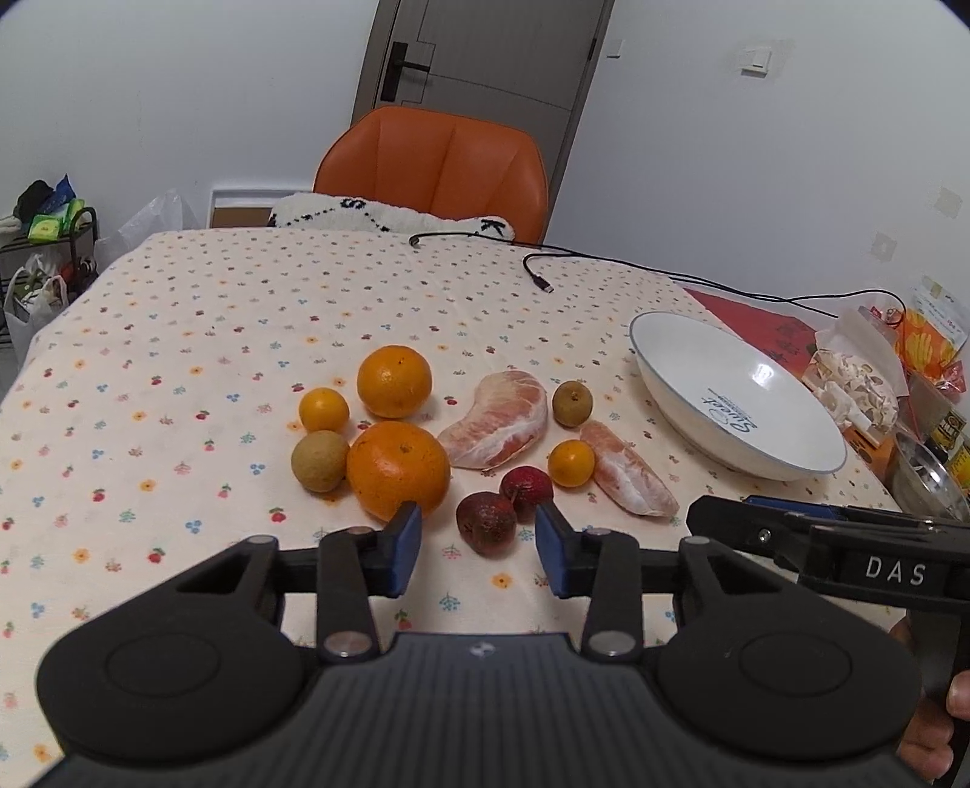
Prompt: A robot ignoring depth compares the image sizes of the red fruit seen at column 486, row 515 and the brown-green small fruit seen at column 570, row 400. Would it underestimate or overestimate the true size of the brown-green small fruit seen at column 570, row 400 relative to the red fruit seen at column 486, row 515?
1) underestimate 2) overestimate
Response: 1

Prompt: Is the sign of range_to(the red fruit seen at column 486, row 515) minus range_to(the brown-green small fruit seen at column 570, row 400) positive or negative?
1) positive 2) negative
Response: 2

